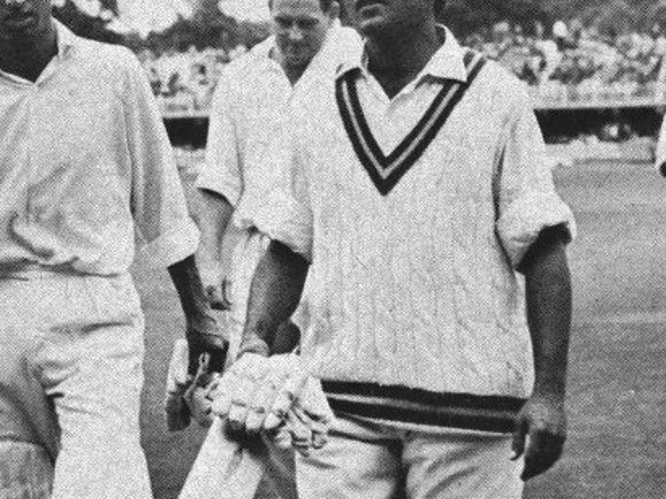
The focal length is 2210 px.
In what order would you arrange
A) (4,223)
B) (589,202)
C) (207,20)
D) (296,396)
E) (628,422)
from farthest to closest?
(589,202)
(207,20)
(628,422)
(4,223)
(296,396)

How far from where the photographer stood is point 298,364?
4.28 meters

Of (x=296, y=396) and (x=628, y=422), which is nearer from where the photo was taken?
(x=296, y=396)

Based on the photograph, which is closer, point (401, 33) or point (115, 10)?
point (401, 33)

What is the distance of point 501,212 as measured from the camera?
181 inches

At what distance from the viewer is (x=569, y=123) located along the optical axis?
4408 cm

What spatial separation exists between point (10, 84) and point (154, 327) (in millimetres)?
11418

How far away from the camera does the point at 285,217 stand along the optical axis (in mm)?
4880

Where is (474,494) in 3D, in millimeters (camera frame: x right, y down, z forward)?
(292, 508, 4595)

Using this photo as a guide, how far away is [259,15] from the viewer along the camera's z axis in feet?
38.6

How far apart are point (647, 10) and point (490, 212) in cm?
3101

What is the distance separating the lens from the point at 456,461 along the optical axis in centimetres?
459

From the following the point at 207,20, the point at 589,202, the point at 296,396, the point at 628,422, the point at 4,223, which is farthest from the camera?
the point at 589,202

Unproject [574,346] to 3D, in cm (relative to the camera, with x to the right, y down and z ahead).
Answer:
(165, 66, 1527)

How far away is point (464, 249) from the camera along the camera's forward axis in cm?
459

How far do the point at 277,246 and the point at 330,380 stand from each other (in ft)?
1.27

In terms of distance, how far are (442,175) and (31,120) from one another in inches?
53.5

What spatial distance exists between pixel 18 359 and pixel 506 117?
4.97ft

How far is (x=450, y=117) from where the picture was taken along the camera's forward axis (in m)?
4.58

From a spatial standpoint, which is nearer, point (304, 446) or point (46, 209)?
point (304, 446)

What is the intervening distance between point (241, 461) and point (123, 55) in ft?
5.82

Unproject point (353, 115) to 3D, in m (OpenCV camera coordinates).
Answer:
(0.04, -0.28, 4.67)

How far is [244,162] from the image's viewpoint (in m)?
8.23
